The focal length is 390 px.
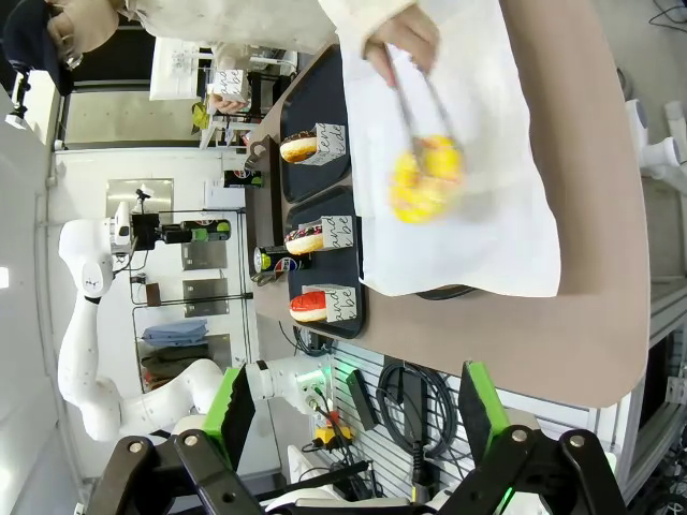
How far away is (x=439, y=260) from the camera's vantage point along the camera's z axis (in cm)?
40.0

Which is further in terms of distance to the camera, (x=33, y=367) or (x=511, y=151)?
(x=33, y=367)

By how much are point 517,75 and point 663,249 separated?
0.65 metres

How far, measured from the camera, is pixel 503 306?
1.191 feet

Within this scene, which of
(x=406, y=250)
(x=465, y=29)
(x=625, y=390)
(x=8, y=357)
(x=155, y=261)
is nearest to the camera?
(x=625, y=390)

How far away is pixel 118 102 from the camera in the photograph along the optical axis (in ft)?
12.30

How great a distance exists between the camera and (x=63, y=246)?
2.251 feet

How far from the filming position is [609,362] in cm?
26.0

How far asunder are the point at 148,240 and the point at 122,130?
3.96 m

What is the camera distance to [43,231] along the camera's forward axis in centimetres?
327.1

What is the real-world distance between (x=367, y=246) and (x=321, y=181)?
0.20m

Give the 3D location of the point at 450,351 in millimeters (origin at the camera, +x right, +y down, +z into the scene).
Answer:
(131, 95, 438)

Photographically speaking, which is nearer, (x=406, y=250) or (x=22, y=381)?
(x=406, y=250)

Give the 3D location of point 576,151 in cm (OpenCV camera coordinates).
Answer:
(19.5, -9.6, 26.9)

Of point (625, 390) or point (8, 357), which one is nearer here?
point (625, 390)

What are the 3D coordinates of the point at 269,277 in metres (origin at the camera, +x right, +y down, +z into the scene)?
(-0.159, 0.018, 0.911)

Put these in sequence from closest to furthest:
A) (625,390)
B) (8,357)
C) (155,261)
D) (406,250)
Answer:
(625,390), (406,250), (8,357), (155,261)

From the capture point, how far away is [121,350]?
3.56 metres

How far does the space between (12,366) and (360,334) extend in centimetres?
336.3

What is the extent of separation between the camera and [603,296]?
0.864ft

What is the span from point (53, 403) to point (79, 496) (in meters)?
1.04

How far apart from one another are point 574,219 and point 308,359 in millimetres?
870

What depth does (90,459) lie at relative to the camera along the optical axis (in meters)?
3.30
